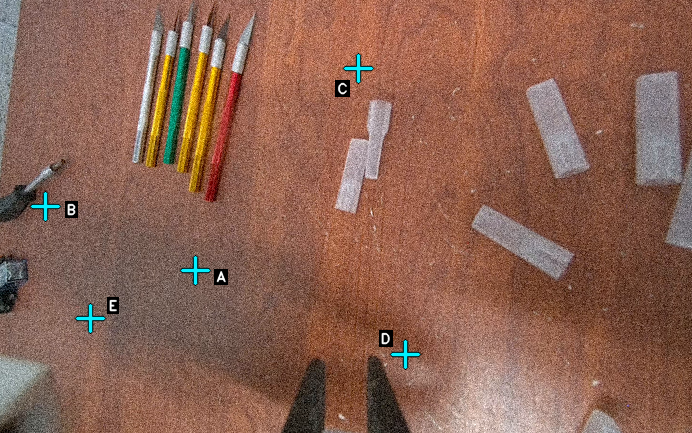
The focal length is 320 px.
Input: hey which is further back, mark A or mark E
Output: Mark E
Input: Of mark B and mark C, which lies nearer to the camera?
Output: Mark C
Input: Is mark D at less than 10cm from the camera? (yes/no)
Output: No
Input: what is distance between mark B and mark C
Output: Roughly 42.9cm
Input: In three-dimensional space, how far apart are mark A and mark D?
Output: Roughly 17.3cm
